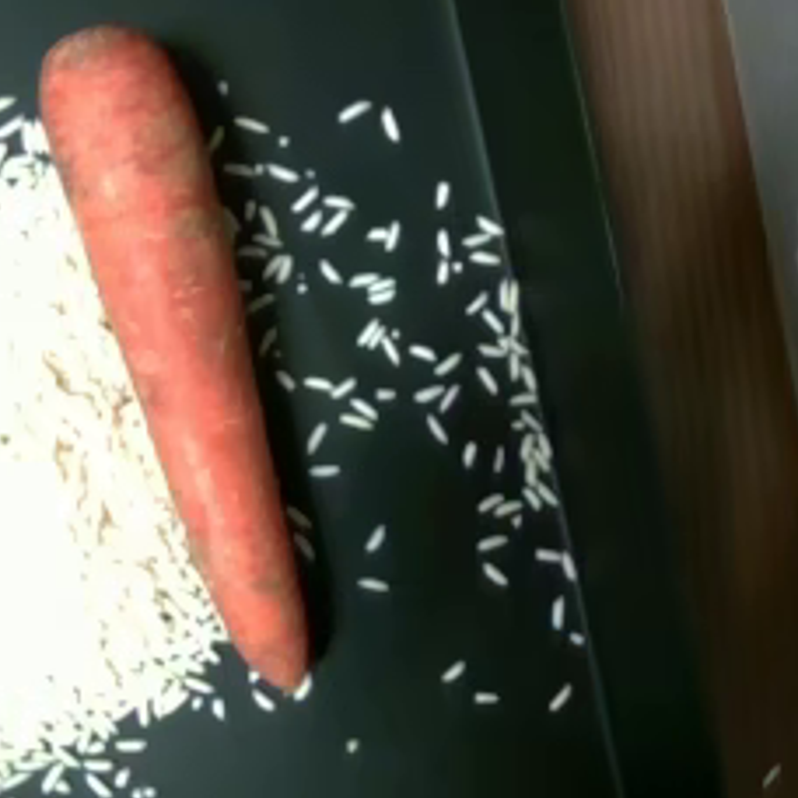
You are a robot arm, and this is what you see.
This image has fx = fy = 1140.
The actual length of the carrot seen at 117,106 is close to 0.14 metres.
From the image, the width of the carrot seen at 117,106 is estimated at 0.02 metres.
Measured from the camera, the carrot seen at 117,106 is 0.22 metres away.
